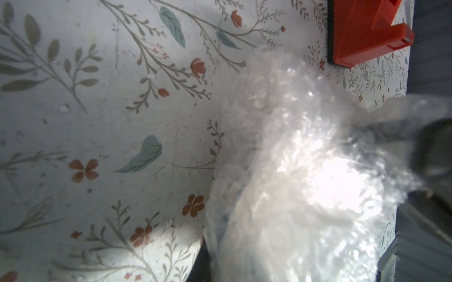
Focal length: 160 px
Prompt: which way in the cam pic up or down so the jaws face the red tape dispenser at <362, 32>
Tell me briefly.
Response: Nudge it up.

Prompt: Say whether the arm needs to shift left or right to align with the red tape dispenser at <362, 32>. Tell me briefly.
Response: Hmm, right.

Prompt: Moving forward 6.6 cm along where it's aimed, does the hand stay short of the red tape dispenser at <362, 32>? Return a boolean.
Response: true

